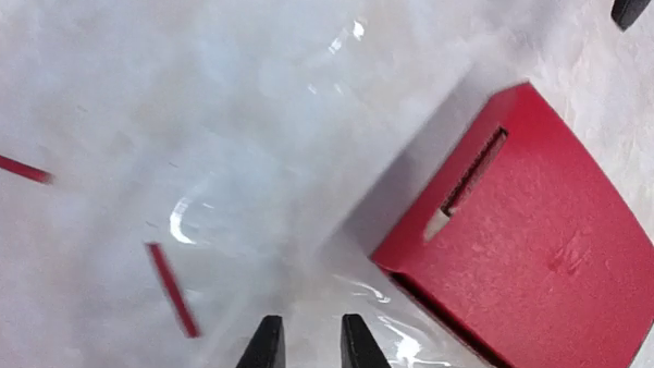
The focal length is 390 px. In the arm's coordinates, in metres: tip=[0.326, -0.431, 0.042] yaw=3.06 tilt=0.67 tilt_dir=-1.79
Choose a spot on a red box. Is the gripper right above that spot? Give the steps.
Red box: at (519, 246)
Going straight down, the gripper lands at: (301, 303)
Offset right in the picture: about 0.071 m
Offset up in the picture: about 0.016 m
Picture right, in the arm's axes = (cos(yaw), sin(yaw)) = (cos(3.06), sin(3.06)) = (-0.997, 0.082)
Picture up, in the arm's axes = (-sin(yaw), cos(yaw)) = (-0.082, -0.997)
Move = offset right * picture right + offset up * picture up = 0.071 * (-0.997, 0.082) + 0.016 * (-0.082, -0.997) = (-0.072, -0.010) m
Target = tip + move = (0.326, -0.431) + (-0.072, -0.010) = (0.254, -0.441) m
Distance to move = sqrt((-0.072)^2 + (-0.010)^2) = 0.073 m
Lined up (within 0.02 m)? 0.073 >= 0.02, so no
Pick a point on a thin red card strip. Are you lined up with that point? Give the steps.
Thin red card strip: at (155, 247)
Going straight down, the gripper lands at: (301, 303)
Offset right in the picture: about -0.051 m
Offset up in the picture: about 0.019 m
Picture right, in the arm's axes = (cos(yaw), sin(yaw)) = (cos(3.06), sin(3.06)) = (-0.997, 0.082)
Picture up, in the arm's axes = (-sin(yaw), cos(yaw)) = (-0.082, -0.997)
Move = offset right * picture right + offset up * picture up = -0.051 * (-0.997, 0.082) + 0.019 * (-0.082, -0.997) = (0.049, -0.023) m
Target = tip + move = (0.326, -0.431) + (0.049, -0.023) = (0.375, -0.454) m
Distance to move = sqrt(0.049^2 + (-0.023)^2) = 0.054 m
Lined up (within 0.02 m)? 0.054 >= 0.02, so no
